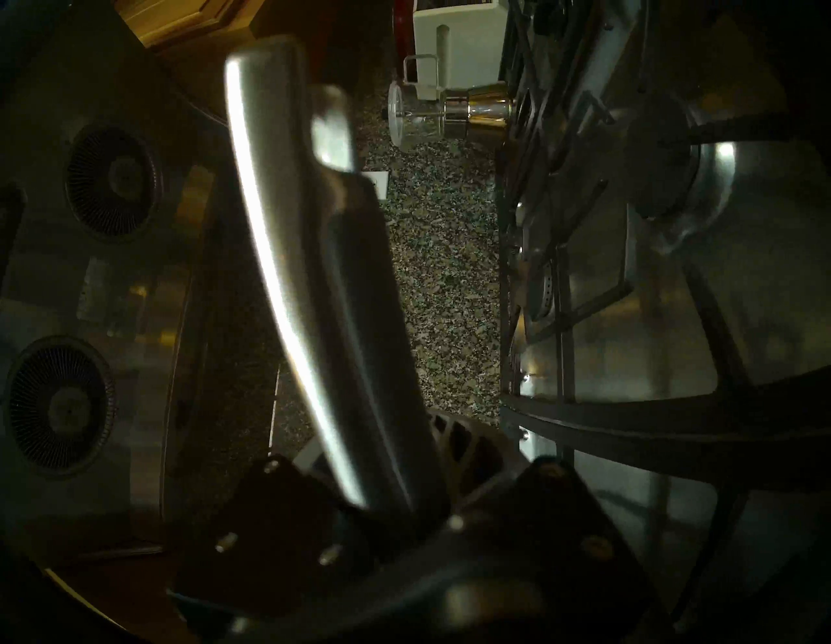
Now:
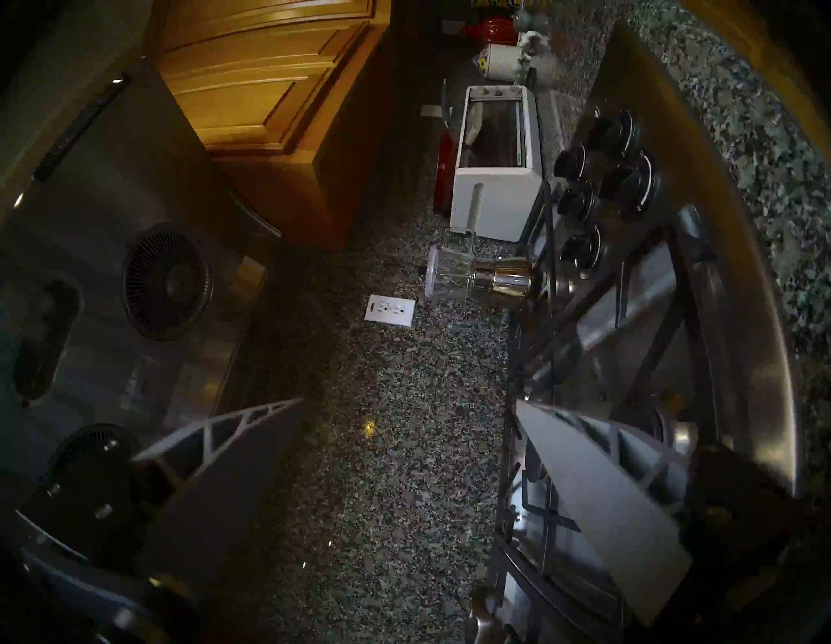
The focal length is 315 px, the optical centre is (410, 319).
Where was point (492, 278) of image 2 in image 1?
[467, 109]
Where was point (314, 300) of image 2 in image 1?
hidden
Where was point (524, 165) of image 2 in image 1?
[488, 2]
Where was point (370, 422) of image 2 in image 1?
hidden
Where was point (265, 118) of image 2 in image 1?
[201, 6]
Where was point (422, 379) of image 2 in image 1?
[405, 252]
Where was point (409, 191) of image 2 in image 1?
[369, 63]
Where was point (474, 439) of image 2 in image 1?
[468, 307]
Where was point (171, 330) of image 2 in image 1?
[123, 232]
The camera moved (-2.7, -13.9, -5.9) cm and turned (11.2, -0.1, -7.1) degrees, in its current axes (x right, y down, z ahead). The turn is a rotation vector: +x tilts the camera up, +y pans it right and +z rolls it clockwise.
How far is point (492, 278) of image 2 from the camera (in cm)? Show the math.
In image 1: (467, 109)
Lens distortion: too large to triangulate
Estimated depth ≈ 55.3 cm
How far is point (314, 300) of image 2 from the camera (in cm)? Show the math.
In image 1: hidden, so can't triangulate
Estimated depth ≈ 77.2 cm
